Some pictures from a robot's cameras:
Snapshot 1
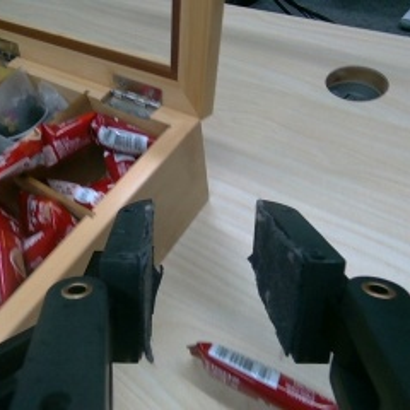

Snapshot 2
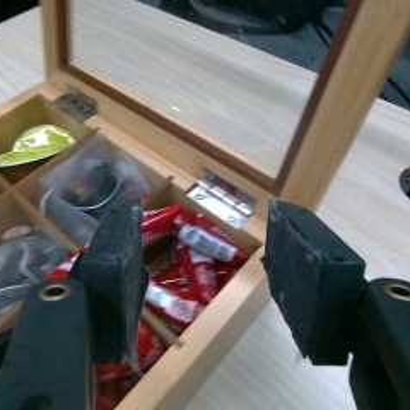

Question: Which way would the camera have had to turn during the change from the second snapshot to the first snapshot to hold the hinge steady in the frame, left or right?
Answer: left

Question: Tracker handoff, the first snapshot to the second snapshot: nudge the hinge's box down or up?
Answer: down

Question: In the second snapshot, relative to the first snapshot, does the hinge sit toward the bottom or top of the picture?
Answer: bottom

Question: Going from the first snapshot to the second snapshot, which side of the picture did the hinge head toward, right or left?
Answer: right

